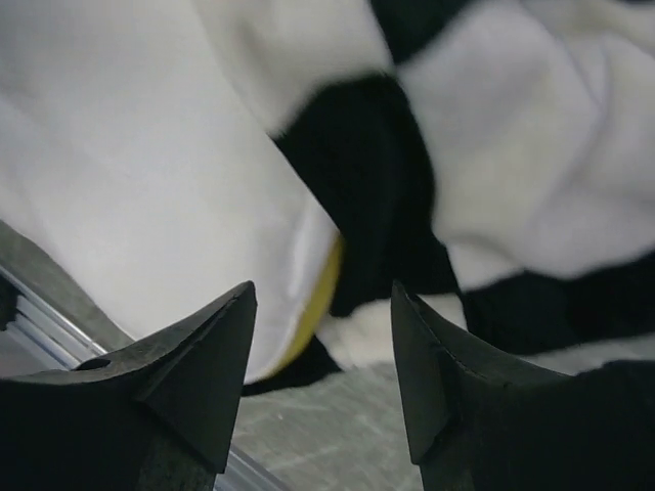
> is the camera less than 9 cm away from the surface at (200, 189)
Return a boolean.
False
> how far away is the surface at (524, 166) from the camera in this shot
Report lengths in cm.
18.5 cm.
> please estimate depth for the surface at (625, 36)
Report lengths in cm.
16.9 cm.
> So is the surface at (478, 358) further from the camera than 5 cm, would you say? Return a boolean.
True
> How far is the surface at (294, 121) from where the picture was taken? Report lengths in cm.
13.6 cm.
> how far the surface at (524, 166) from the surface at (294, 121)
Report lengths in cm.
11.2 cm.
